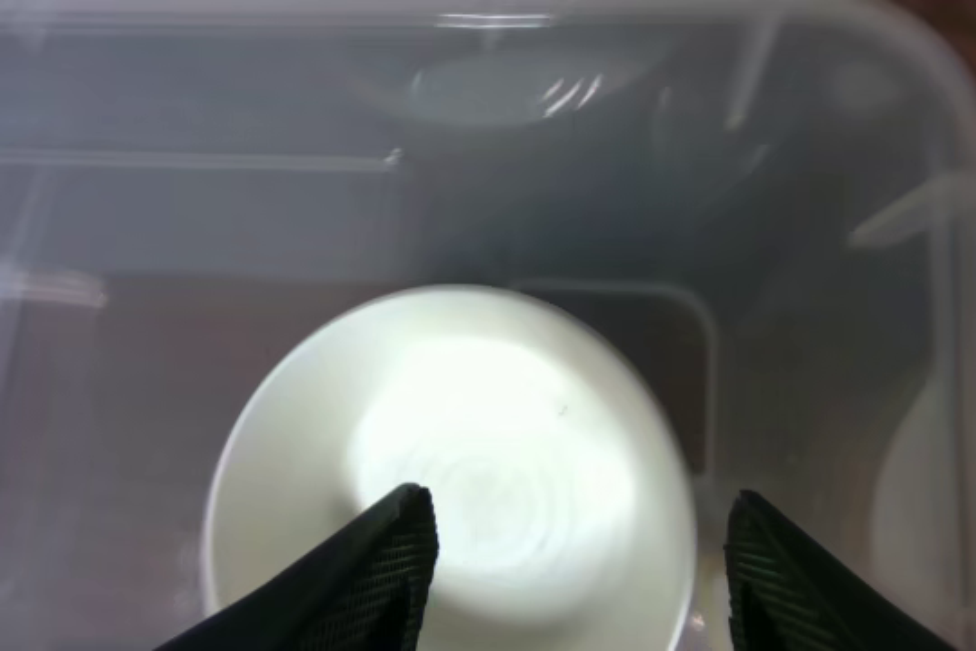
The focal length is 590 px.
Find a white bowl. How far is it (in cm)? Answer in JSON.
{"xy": [512, 405], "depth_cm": 19.2}
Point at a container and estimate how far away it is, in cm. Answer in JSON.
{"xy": [282, 160], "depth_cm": 23.5}
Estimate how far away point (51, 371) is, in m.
0.23
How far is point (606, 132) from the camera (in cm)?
23.0
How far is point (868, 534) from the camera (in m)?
0.20
